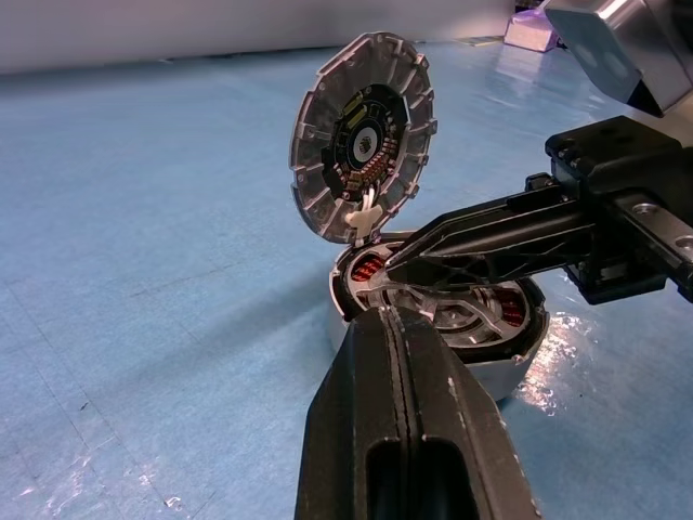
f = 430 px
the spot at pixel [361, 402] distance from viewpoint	6.7 cm
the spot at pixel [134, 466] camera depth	14.8 cm
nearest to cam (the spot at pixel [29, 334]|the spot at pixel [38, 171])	The spot at pixel [29, 334]
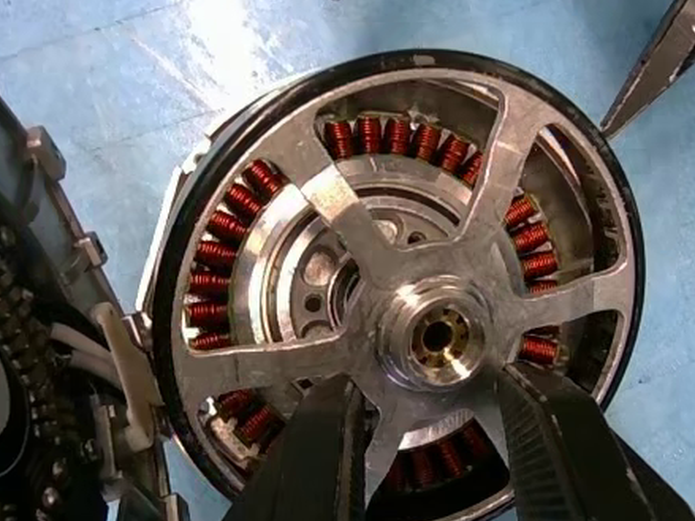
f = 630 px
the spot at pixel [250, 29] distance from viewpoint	17.8 cm
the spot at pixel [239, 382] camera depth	10.2 cm
